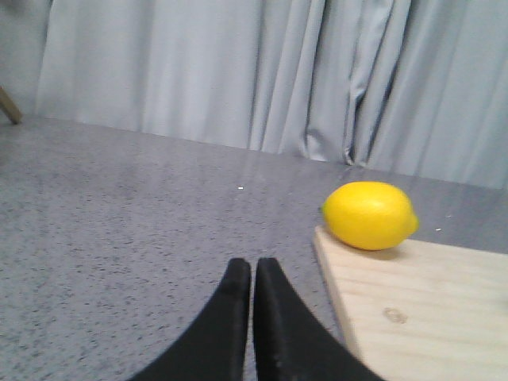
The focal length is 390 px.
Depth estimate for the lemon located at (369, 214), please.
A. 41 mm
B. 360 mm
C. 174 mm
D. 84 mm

B

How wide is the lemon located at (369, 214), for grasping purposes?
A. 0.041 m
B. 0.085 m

B

